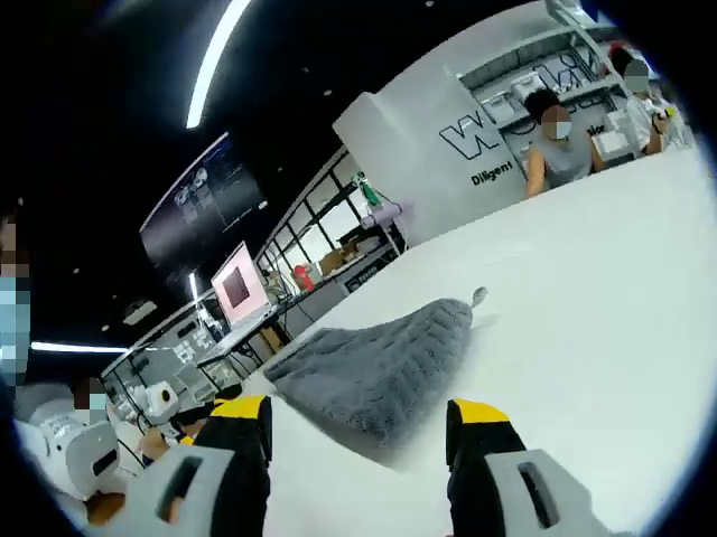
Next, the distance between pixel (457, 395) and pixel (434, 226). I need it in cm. 293.6 cm
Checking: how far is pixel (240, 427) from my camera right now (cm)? 7.0 cm
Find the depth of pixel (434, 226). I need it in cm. 287.1 cm
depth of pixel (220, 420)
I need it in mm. 72 mm
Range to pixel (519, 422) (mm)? 133 mm
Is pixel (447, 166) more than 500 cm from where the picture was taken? nope
